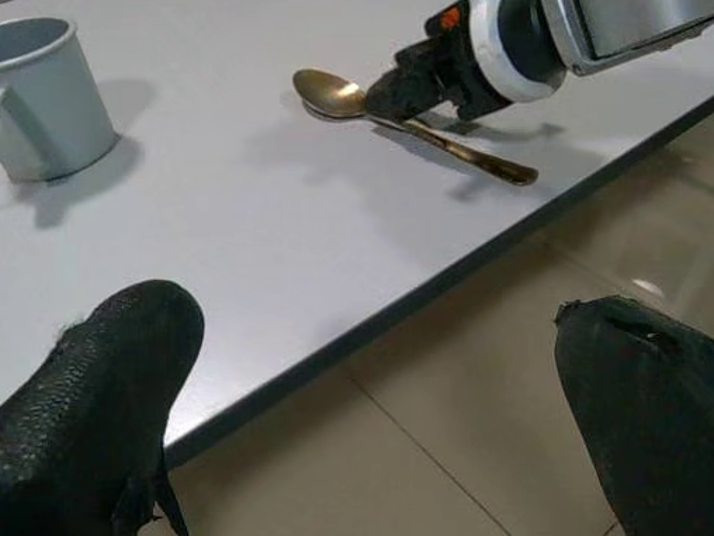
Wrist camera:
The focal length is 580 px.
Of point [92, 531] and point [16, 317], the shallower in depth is point [92, 531].
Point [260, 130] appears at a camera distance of 15 in.
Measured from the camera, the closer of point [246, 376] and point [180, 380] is point [180, 380].
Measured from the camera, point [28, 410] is 2 in away.
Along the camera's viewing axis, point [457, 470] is 34 in out.
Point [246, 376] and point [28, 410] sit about 7 in from each other.
